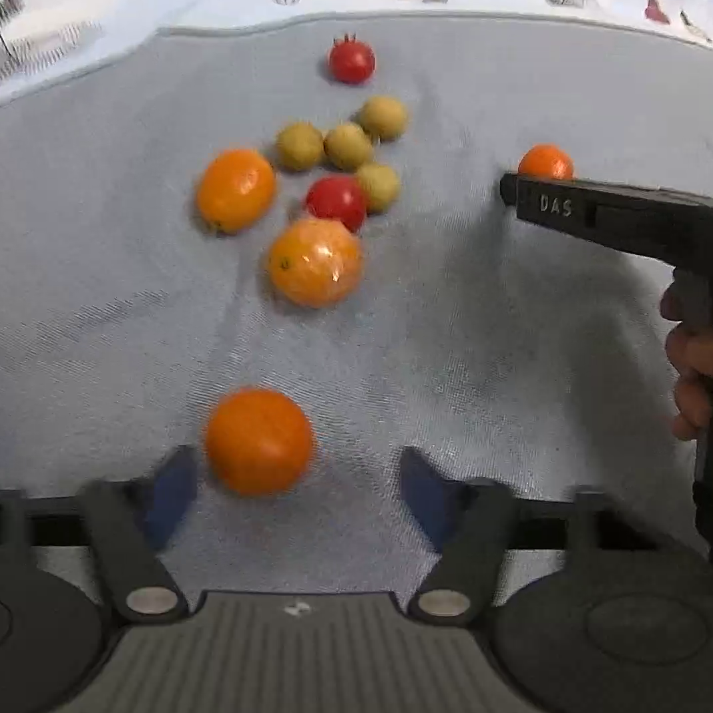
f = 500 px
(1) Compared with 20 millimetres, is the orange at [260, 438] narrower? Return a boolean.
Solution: false
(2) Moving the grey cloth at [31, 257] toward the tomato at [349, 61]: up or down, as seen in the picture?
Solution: up
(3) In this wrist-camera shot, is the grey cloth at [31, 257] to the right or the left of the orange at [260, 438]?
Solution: left
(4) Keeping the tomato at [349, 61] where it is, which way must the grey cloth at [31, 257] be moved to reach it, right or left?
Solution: right
